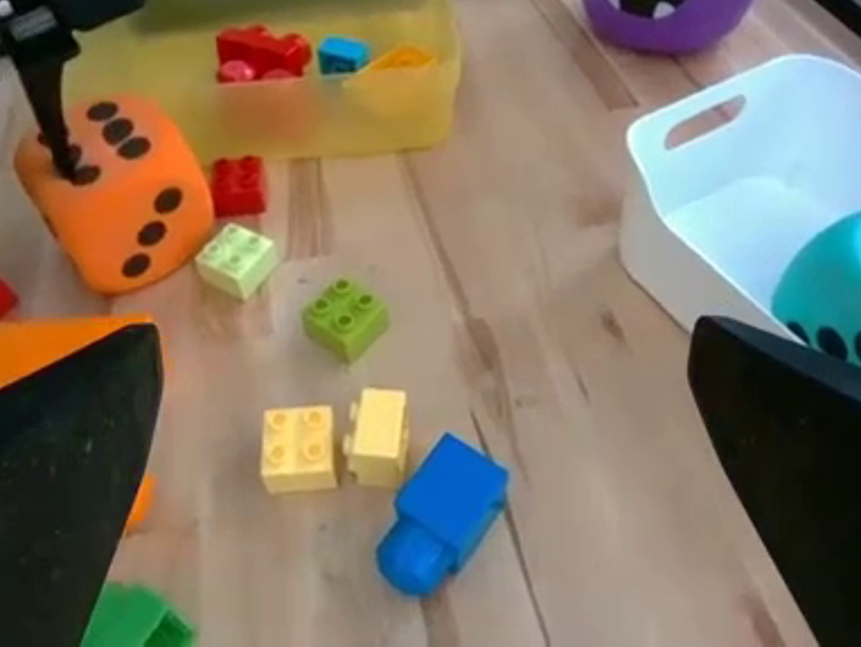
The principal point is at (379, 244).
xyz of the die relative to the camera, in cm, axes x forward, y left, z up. (37.2, 13.0, 2.1)
